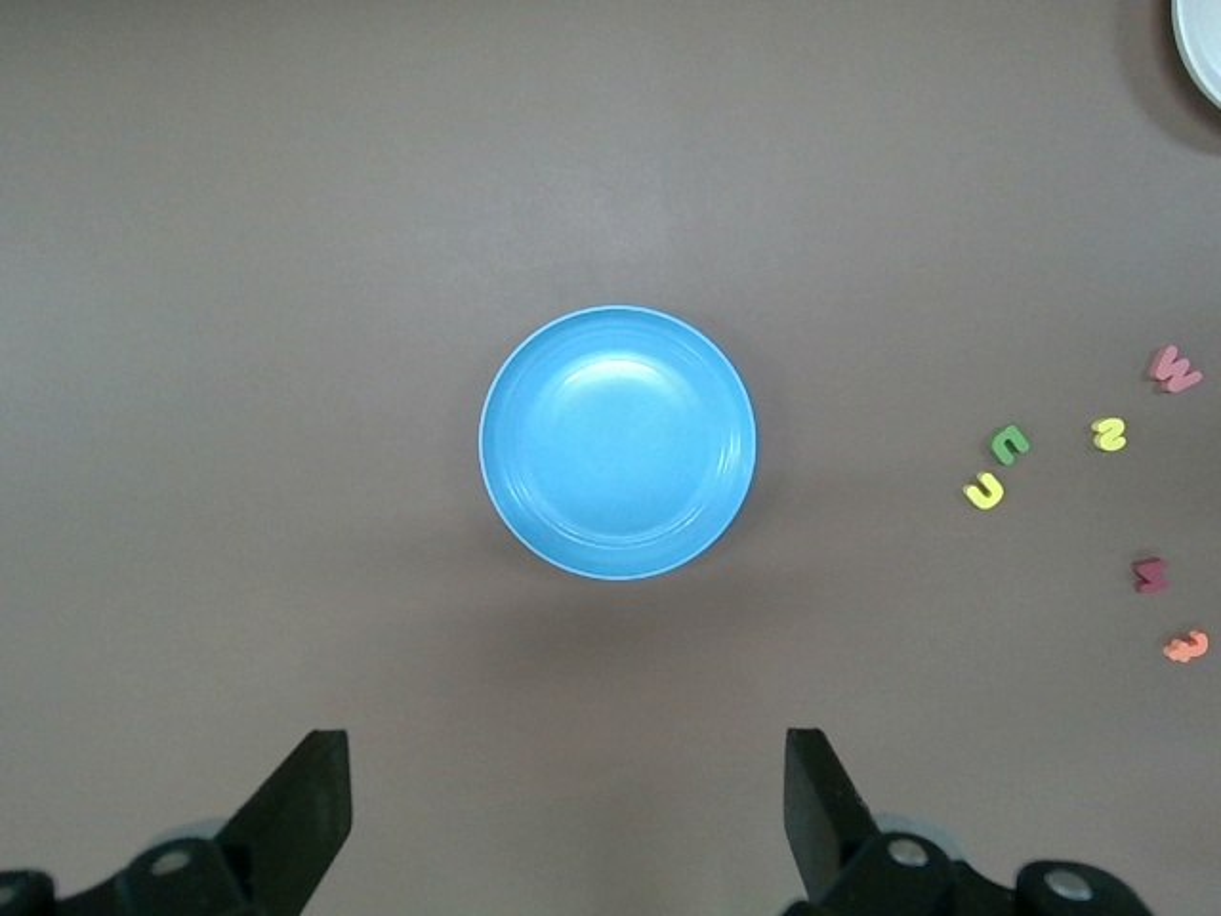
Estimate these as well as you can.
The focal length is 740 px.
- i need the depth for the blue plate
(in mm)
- Approximately 545mm.
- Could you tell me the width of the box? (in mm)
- Box not found.
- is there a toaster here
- No.
